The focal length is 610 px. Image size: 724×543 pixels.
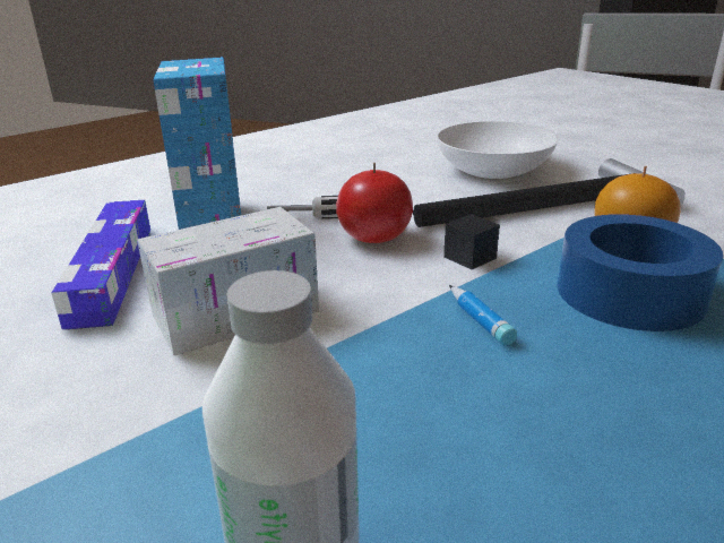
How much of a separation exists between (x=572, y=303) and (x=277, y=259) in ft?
0.796

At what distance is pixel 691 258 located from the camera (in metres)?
0.482

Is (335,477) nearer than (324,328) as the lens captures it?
Yes

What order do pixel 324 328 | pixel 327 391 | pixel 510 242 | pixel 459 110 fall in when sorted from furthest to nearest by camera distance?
pixel 459 110
pixel 510 242
pixel 324 328
pixel 327 391

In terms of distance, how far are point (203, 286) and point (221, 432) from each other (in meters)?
0.239

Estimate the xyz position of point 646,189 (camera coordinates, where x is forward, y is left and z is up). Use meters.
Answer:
(0.571, -0.256, 0.074)

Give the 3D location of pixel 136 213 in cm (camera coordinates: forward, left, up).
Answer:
(61.5, 23.1, 6.0)

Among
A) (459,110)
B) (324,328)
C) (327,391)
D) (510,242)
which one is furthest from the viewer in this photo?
(459,110)

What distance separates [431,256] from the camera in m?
0.600

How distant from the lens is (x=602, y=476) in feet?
1.157

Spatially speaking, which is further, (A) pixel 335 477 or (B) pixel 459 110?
(B) pixel 459 110

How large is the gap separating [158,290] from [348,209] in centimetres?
21.8

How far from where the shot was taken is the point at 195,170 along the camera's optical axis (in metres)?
0.600

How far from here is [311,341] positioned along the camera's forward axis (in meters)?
0.226

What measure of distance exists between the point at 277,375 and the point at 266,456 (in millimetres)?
29

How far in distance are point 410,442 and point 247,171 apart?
21.86 inches

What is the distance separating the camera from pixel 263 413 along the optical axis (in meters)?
0.215

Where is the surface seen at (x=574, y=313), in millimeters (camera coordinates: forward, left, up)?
(504, -170, -34)

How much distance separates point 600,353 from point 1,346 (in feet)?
1.504

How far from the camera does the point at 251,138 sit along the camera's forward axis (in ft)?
3.228

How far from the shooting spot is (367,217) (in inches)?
23.08

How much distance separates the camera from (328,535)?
24.4cm
